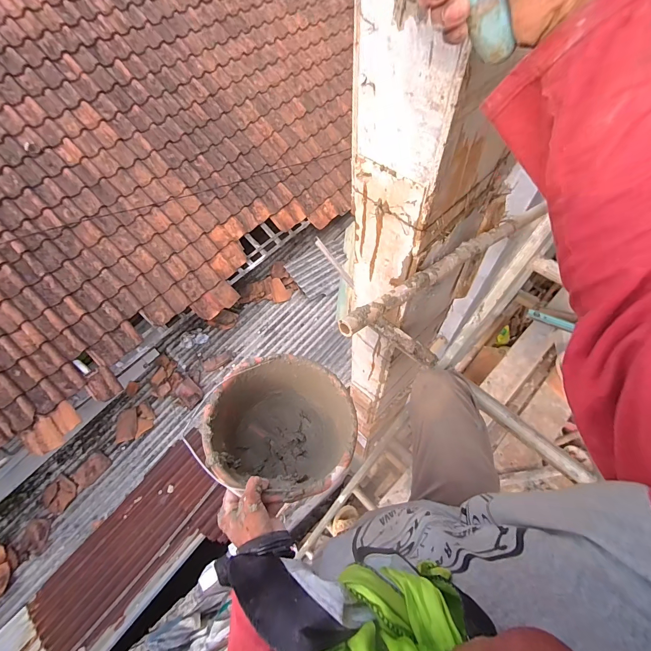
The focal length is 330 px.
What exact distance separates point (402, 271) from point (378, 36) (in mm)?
411

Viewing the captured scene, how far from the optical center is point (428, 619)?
0.541 feet

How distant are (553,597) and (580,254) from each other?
25.2cm

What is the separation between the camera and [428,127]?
467mm

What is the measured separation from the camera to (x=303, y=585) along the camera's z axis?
166 millimetres

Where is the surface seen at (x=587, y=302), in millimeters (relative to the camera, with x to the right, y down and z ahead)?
(231, -20, 287)

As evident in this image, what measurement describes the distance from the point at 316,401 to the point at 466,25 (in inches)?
23.19

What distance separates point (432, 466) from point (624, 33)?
2.041ft

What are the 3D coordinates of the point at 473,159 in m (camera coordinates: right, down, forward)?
(0.267, -0.301, 0.590)

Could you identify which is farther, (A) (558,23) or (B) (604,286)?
(B) (604,286)

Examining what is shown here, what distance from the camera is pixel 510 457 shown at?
6.348 feet

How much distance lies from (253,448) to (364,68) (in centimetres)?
69.5

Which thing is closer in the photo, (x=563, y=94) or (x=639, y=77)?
(x=639, y=77)

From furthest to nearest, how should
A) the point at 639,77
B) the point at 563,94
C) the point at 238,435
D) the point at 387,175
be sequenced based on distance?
the point at 238,435
the point at 387,175
the point at 563,94
the point at 639,77

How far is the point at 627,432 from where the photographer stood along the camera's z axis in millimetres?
232

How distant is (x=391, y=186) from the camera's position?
1.932 ft

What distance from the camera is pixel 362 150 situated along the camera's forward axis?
589mm

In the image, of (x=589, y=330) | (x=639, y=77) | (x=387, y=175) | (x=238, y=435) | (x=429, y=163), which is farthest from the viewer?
(x=238, y=435)

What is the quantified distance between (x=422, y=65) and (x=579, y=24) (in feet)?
0.792

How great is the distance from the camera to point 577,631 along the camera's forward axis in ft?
0.531

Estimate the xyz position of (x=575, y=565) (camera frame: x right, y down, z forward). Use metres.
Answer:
(0.149, 0.143, 0.194)

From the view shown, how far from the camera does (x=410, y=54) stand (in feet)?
1.386

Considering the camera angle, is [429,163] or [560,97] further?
[429,163]
